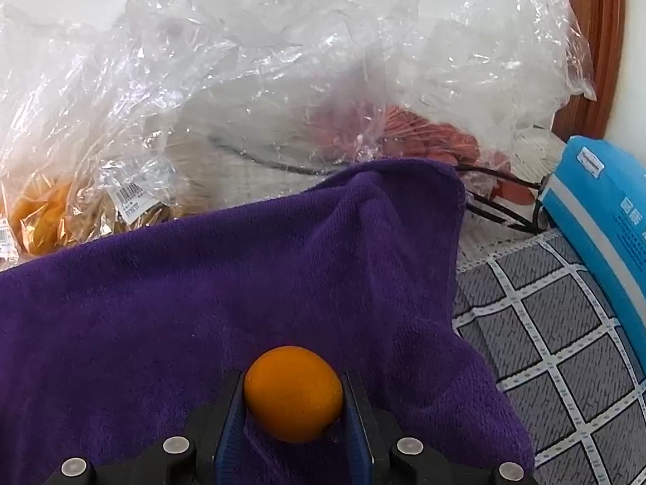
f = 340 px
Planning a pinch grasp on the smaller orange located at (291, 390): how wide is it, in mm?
31

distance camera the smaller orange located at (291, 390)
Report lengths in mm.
101

